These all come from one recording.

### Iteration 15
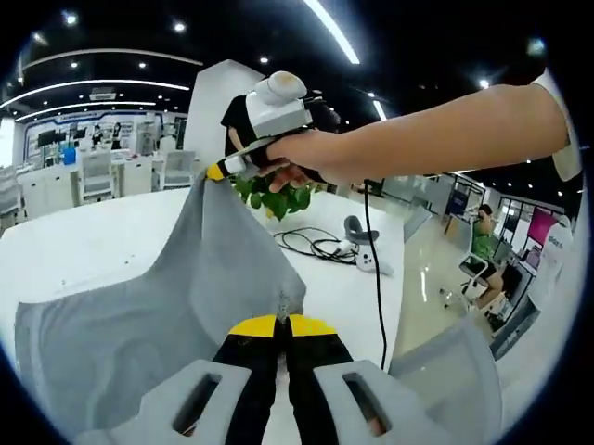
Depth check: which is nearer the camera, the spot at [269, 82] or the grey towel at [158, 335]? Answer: the spot at [269, 82]
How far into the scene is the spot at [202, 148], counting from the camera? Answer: 2.88 m
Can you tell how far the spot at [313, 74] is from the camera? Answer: 2.94 m
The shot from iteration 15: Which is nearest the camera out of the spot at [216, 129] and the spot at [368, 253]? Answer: the spot at [368, 253]
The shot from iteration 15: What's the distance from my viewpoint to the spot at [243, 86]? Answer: 2.70 m

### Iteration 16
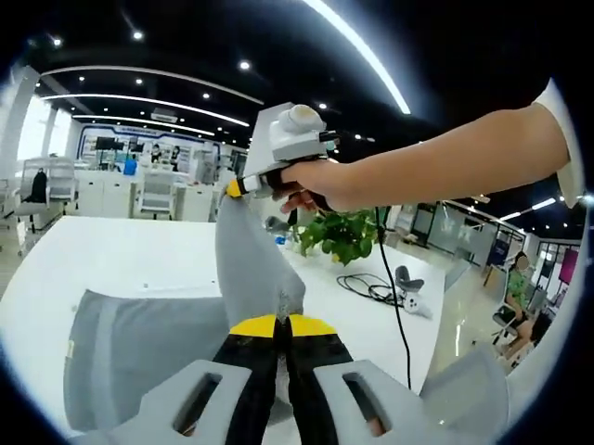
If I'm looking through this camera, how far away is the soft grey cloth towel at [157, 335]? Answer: 0.27 m
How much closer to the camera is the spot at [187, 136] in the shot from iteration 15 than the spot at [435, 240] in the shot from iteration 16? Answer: 1.85 m
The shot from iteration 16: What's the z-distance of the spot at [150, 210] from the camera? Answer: 2.07 m
